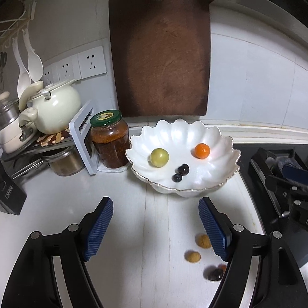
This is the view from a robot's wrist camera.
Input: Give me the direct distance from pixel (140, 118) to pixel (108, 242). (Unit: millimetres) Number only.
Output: 373
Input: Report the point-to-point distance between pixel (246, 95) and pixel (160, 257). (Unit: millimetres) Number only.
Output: 525
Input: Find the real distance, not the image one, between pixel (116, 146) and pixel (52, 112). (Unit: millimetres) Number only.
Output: 190
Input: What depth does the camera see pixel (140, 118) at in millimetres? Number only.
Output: 468
